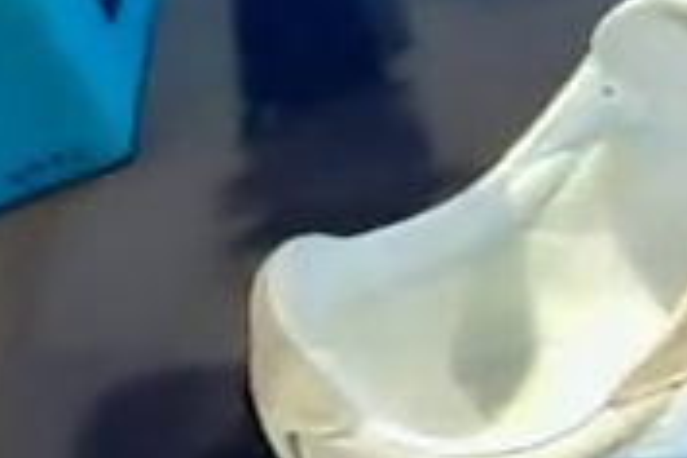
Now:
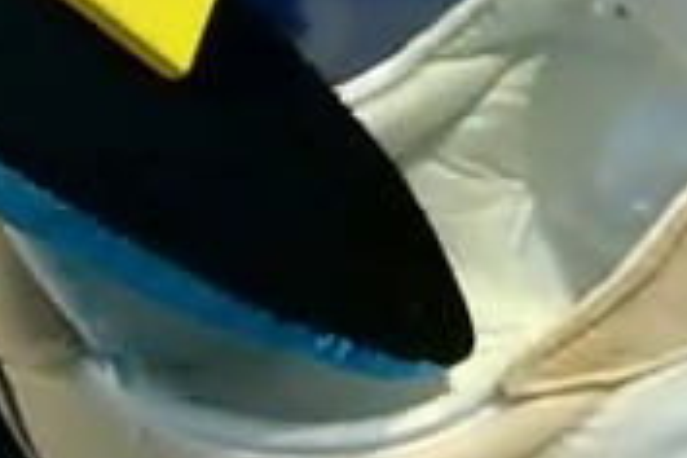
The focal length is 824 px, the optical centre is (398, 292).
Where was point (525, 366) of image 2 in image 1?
[619, 384]
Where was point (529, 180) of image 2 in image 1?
[607, 227]
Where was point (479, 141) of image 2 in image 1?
[567, 210]
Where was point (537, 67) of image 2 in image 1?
[599, 152]
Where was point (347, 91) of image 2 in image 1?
[469, 195]
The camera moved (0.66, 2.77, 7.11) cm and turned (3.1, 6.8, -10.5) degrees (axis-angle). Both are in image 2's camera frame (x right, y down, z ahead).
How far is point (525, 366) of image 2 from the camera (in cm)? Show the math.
Match in image 1: (619, 384)
Lens distortion: too large to triangulate
Depth: about 11.1 cm
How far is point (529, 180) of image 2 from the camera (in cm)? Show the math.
Match in image 1: (607, 227)
Lens distortion: small
Corrected for the turn = (607, 227) rotated by (-3.1, -6.8, 10.5) degrees = (510, 302)
Disparity in y = 302 - 180 = 122 px
Pixels from centre = 302 - 292 = 10 px
Depth = (focal length * move down - pixels from centre * move ahead) / disparity = (824 * 2.77 - 10 * 7.11) / 122 = (2282.48 - 71.1) / 122 = 2211.38 / 122 = 18.1 cm
